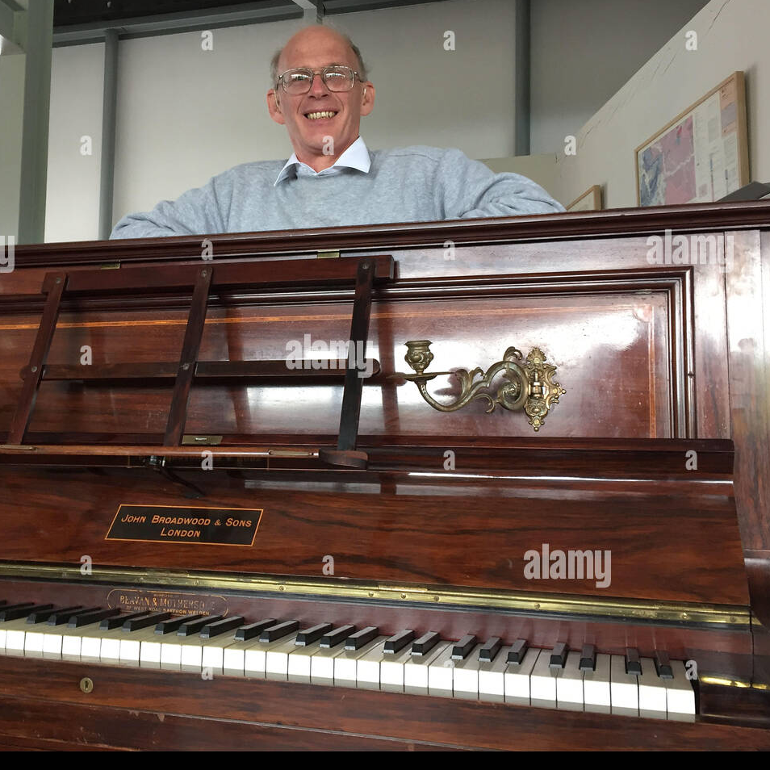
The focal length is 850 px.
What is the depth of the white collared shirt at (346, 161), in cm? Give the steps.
Edges: (277, 173), (371, 162)
Physical size ≈ 26.7 cm
Apparent size = sqrt((371 - 277)^2 + (173 - 162)^2) = 95 px
Distance = focal length * physical size / apparent size = 850 * 26.7 / 95 = 238.9 cm
